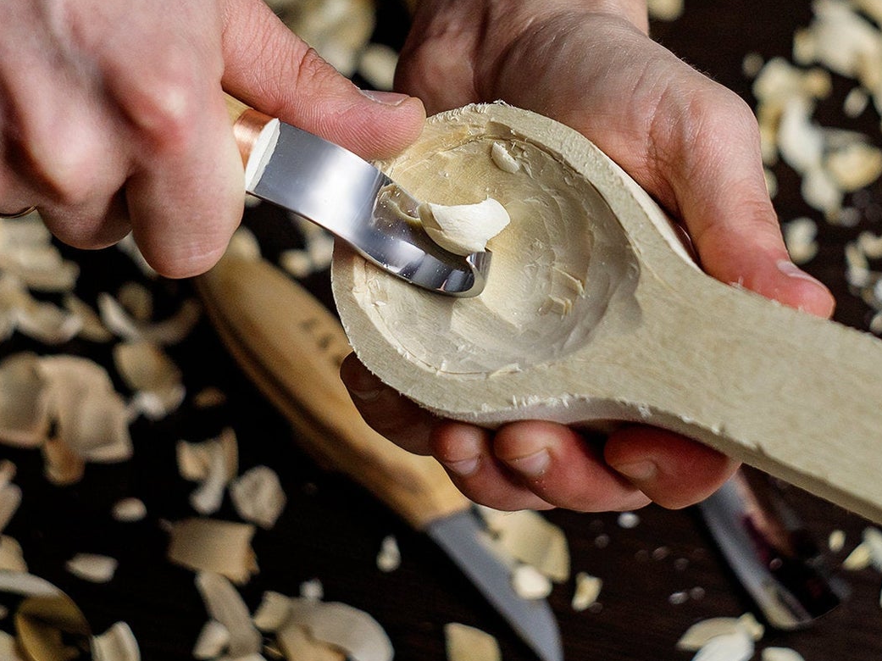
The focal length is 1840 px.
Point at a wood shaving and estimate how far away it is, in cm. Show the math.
Position in the image: (213, 547)
Edges: (169, 537), (255, 558)
Size in the image = √((255 - 169)² + (558 - 537)²) = 89 px
Actual size ≈ 2.6 cm
Distance = focal length · actual size / size in the image = 1840 · 2.6 / 89 = 53.8 cm
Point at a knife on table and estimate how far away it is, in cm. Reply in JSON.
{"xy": [343, 438], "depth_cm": 53.3}
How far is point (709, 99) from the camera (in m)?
0.480
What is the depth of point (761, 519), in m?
0.532
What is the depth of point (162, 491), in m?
0.542
